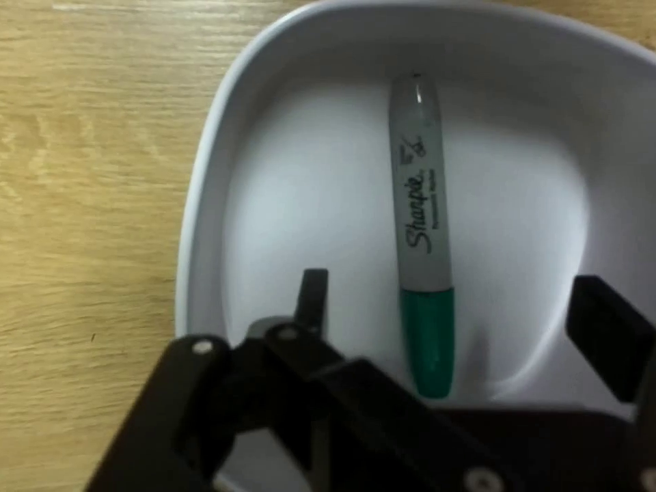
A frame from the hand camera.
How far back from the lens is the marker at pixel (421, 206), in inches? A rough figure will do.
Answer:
8 in.
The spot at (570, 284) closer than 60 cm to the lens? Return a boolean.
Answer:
True
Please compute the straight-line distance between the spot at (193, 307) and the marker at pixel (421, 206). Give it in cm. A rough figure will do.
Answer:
10 cm.
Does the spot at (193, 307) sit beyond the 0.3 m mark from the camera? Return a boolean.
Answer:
False
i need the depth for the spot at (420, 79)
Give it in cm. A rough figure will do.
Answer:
21 cm.
